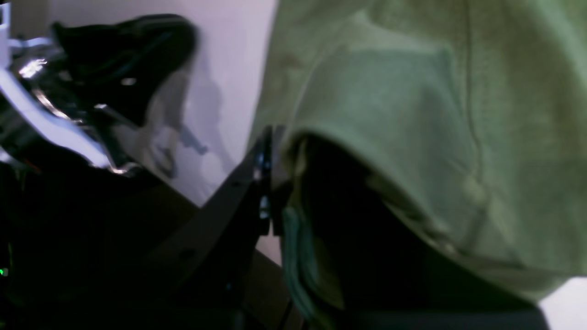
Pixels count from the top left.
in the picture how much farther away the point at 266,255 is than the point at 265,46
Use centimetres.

Roughly 7.6 cm.

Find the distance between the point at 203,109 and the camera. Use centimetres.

Roughly 23.5 cm.

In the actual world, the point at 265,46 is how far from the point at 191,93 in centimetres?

Roughly 9.4 cm.

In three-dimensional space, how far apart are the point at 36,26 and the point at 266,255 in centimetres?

Roughly 41.1 cm.

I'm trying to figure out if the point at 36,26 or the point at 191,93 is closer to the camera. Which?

The point at 191,93.

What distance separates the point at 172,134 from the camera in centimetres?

Roughly 26.6 cm.

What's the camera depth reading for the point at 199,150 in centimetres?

Roughly 25.6 cm.

